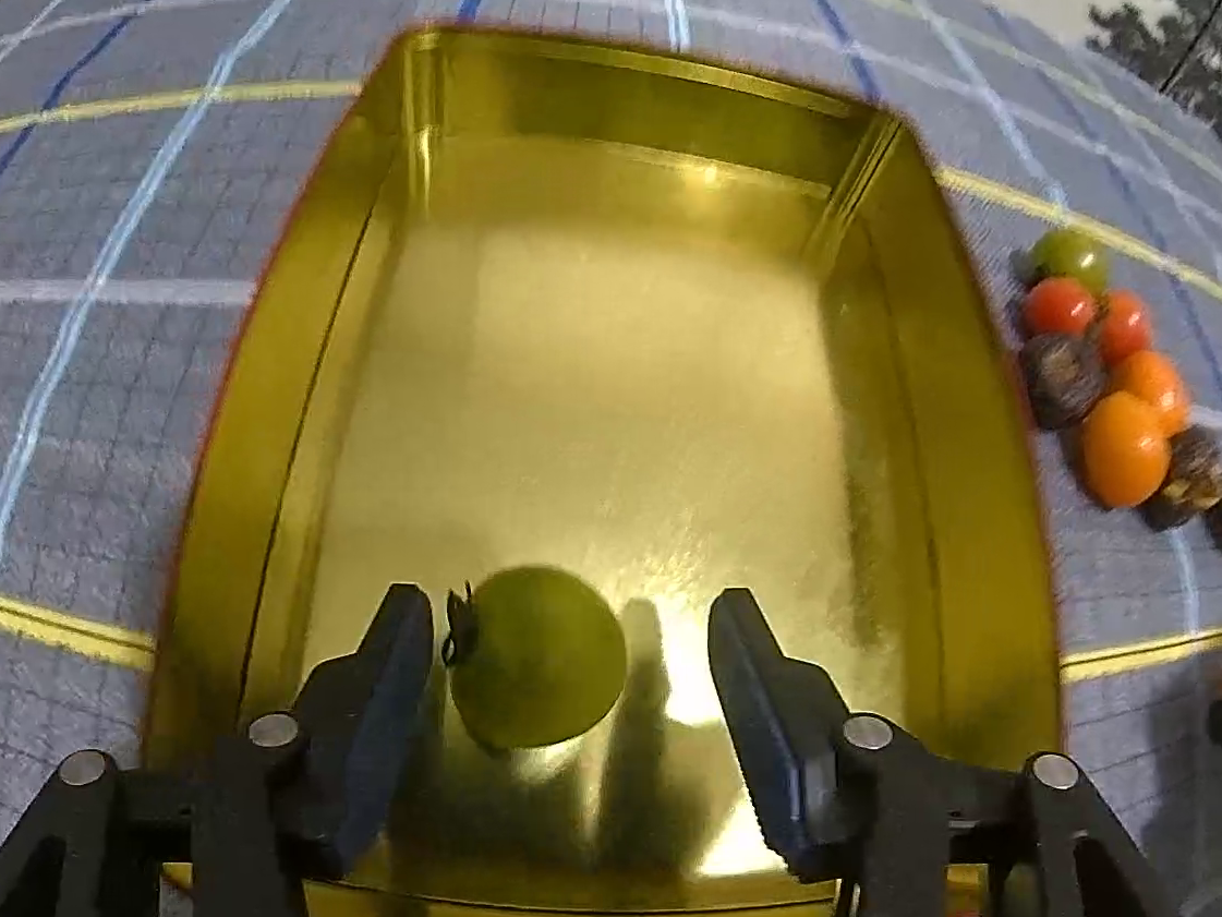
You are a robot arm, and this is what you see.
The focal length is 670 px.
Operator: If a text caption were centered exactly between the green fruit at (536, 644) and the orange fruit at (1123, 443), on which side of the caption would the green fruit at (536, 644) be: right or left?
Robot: left
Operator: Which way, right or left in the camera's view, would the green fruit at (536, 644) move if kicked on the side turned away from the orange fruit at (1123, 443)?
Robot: right
